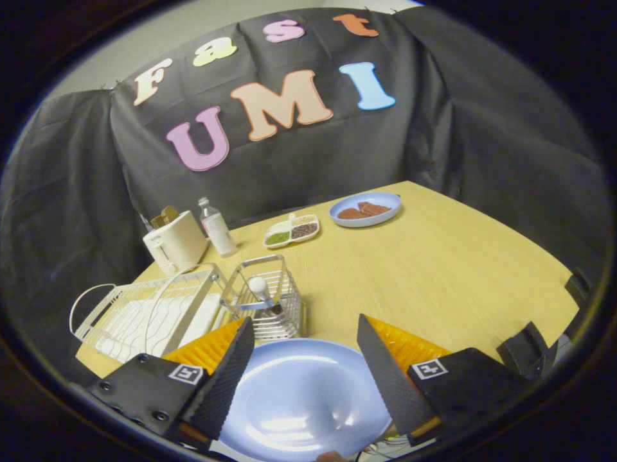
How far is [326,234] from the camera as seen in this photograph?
0.550 m

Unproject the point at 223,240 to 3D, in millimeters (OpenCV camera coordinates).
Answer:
(-246, 29, 580)

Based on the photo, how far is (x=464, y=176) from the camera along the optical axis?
77.4 cm

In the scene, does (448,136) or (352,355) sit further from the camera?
(448,136)

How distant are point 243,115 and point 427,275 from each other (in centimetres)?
92.6

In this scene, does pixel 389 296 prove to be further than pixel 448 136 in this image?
No

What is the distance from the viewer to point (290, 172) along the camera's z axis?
855mm

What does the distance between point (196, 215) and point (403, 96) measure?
116.7 centimetres

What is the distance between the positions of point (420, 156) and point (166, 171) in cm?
120.1

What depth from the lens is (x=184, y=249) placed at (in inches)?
22.35

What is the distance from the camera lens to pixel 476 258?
0.306 m

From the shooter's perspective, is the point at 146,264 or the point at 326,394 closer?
the point at 326,394

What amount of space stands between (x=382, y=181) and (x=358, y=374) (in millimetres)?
826

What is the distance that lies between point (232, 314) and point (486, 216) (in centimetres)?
61.8

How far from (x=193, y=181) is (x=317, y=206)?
619 millimetres

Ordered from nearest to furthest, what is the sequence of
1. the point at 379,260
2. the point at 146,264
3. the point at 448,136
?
the point at 379,260 < the point at 448,136 < the point at 146,264

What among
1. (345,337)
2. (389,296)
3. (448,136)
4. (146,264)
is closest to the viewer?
(345,337)

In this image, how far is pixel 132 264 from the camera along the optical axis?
0.836 metres

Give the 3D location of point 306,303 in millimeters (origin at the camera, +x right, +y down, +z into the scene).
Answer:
(-4, 142, 342)

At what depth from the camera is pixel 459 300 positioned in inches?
9.61

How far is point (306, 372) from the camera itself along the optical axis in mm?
196

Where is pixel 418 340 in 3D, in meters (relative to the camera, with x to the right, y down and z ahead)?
(0.062, 0.070, 0.091)

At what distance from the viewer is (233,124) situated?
2.501 ft
